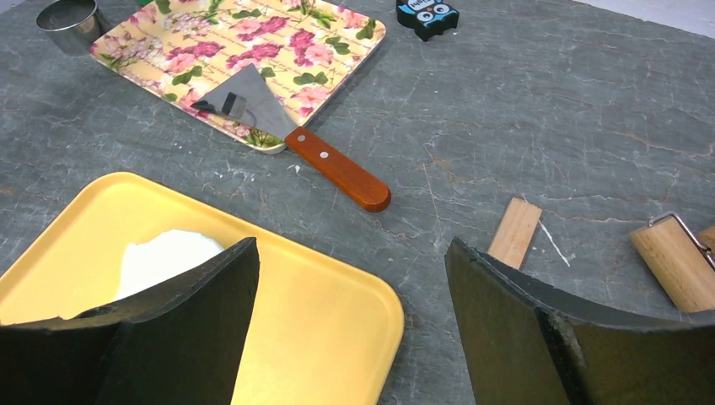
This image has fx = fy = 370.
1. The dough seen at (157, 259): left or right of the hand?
left
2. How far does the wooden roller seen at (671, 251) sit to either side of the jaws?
21.8 cm right
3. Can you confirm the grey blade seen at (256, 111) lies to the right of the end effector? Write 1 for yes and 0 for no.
0
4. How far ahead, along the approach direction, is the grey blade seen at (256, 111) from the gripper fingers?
approx. 21.6 cm
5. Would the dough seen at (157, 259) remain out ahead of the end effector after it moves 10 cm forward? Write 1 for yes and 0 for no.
0
